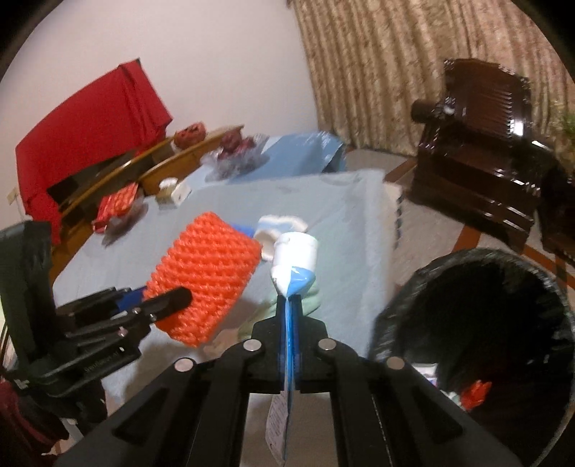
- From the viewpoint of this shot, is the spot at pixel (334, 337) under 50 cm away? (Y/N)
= Y
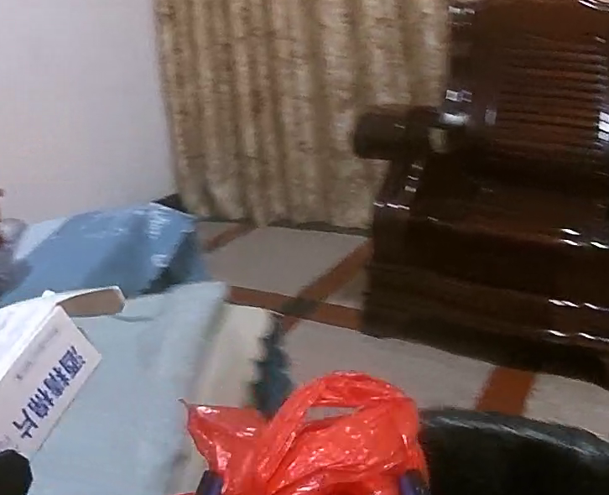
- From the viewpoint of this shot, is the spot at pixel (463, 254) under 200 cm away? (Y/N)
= Y
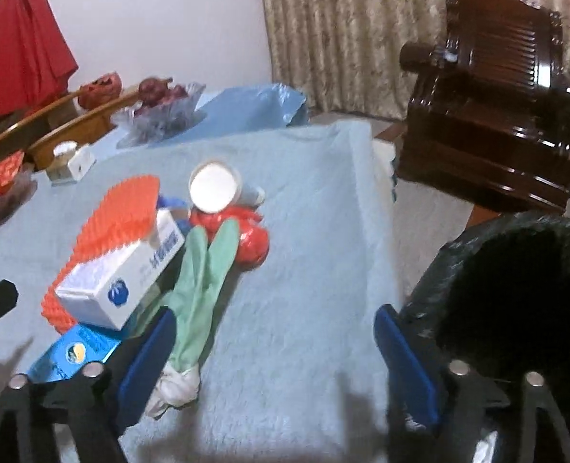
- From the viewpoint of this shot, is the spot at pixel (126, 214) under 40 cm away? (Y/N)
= Y
